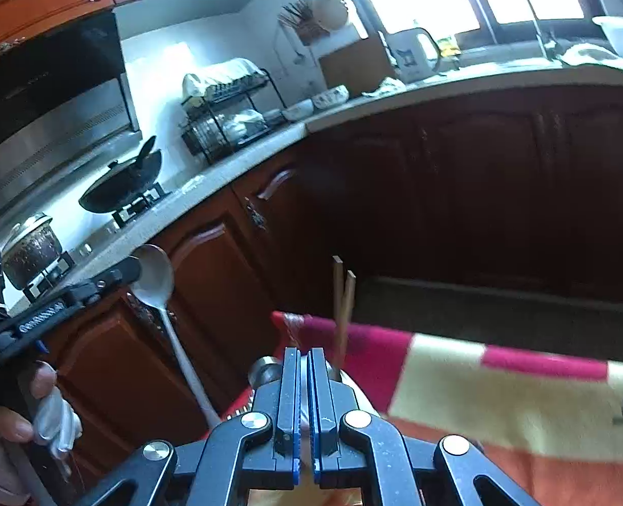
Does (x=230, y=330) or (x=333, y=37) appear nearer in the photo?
(x=230, y=330)

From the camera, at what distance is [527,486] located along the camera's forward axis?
0.621 ft

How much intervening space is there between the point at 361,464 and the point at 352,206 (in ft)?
3.805

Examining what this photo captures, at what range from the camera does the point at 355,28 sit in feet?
3.998

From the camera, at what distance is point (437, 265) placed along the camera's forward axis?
1.119 metres

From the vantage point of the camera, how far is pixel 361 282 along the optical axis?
55.85 inches

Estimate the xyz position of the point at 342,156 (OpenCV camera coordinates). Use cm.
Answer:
(11.1, -34.4, 108.1)

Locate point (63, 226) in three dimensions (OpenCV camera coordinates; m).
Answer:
(-0.962, -0.128, 0.940)

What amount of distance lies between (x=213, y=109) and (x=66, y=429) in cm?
138.3

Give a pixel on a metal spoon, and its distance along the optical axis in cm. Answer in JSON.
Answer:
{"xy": [156, 283], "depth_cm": 22.9}

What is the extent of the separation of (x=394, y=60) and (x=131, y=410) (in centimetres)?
164.9

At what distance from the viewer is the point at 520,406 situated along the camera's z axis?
0.251 meters

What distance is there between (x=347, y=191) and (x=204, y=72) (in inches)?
32.53

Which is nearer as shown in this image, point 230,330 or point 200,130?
point 230,330

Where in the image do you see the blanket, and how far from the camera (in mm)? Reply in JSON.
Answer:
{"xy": [542, 385], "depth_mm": 243}

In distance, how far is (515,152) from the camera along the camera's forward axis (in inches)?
27.29

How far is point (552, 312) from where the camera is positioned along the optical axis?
832 millimetres

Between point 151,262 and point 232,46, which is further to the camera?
point 232,46

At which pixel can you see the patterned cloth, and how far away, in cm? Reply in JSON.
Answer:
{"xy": [522, 406], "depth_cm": 25.0}

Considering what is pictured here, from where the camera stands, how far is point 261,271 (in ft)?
3.229
